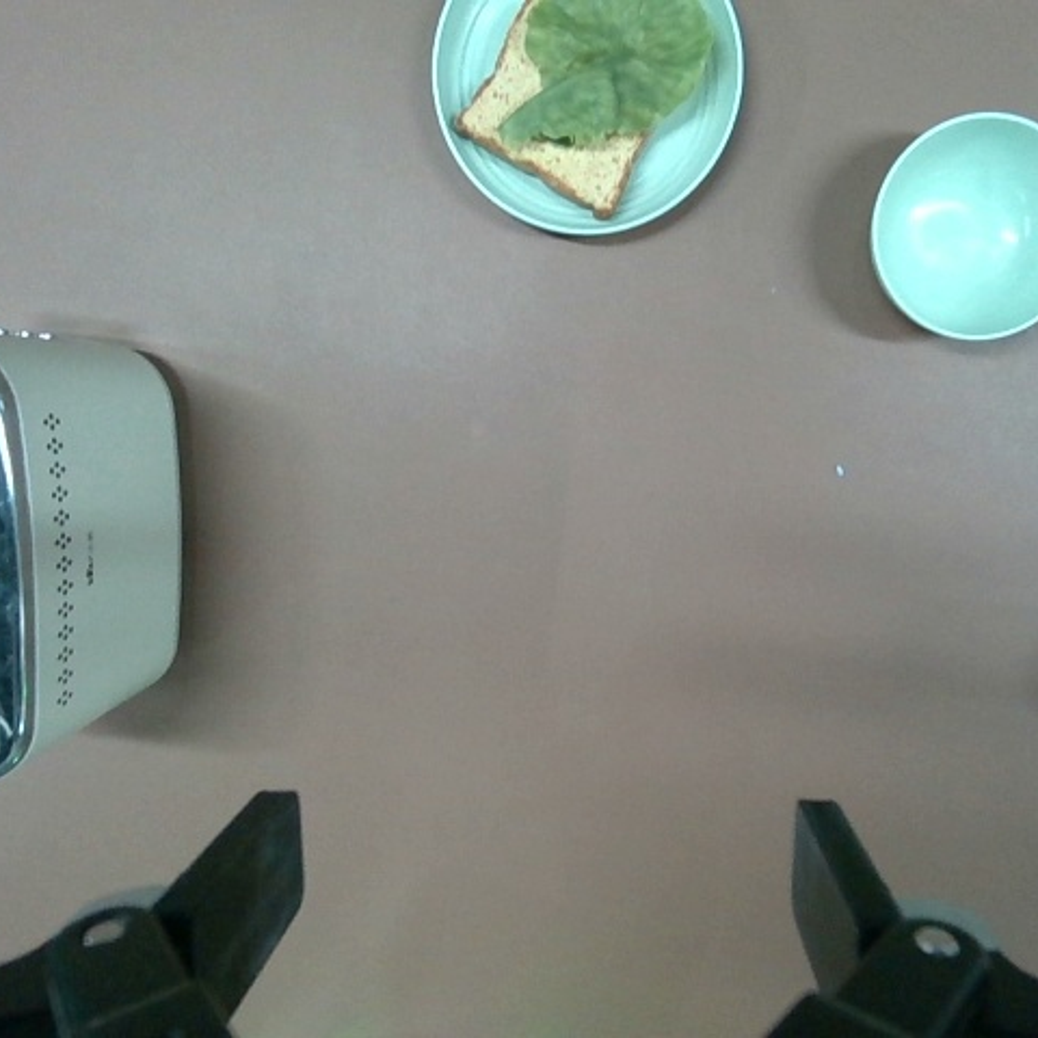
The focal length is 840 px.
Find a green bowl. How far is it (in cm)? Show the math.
Location: (987, 206)
Opposite edges: (982, 113), (982, 338)
Apparent size = 338 - 113 = 225 px
Real size ≈ 13.5 cm
Depth = focal length * real size / apparent size = 840 * 13.5 / 225 = 50.4 cm
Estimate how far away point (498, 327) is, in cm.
58.1
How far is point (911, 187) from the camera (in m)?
0.534
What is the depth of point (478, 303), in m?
0.579
